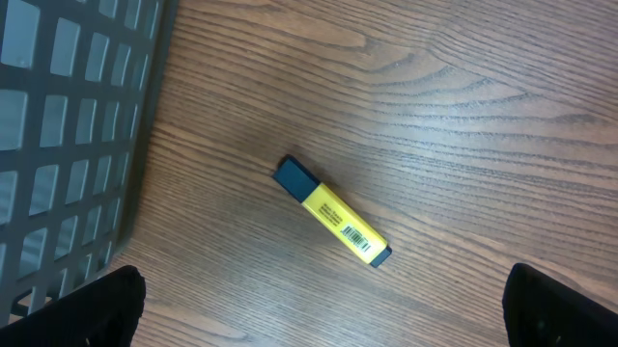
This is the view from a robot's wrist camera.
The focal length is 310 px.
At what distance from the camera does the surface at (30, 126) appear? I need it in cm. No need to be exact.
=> 14 cm
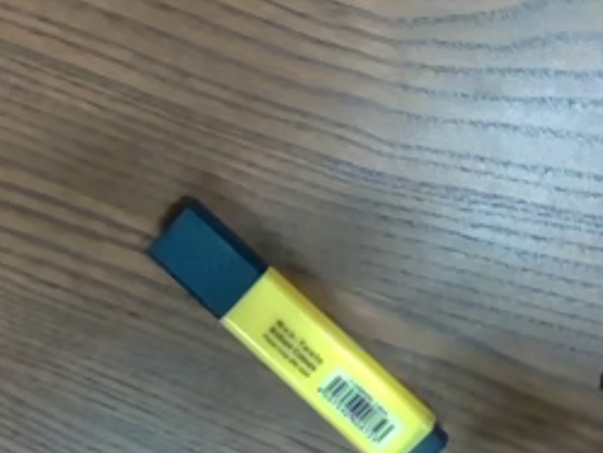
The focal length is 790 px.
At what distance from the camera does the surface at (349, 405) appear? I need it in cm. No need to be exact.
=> 25 cm
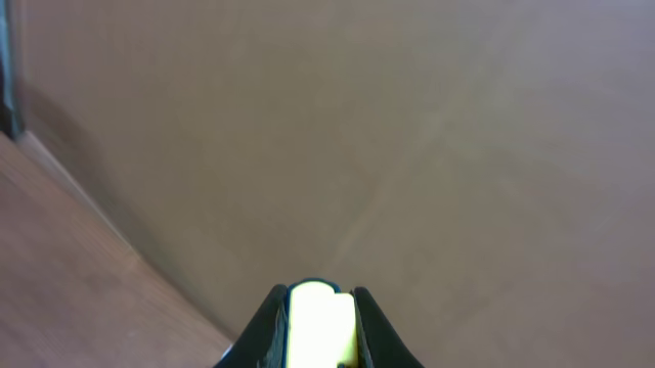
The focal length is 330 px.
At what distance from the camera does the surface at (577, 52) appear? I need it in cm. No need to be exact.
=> 22 cm
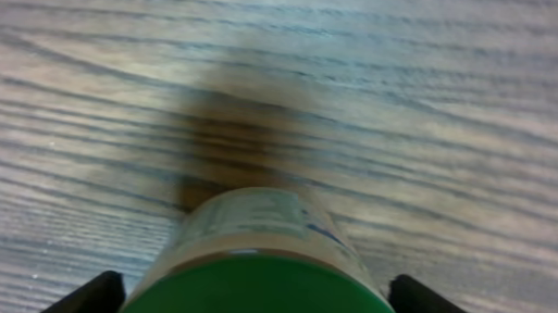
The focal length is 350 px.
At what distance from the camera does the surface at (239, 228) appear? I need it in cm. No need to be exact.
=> 8 cm
